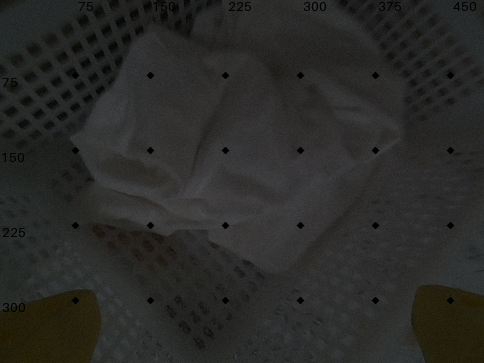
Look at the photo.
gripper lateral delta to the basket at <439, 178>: Right: 15 centimetres.
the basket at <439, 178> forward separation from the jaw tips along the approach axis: 17 centimetres.
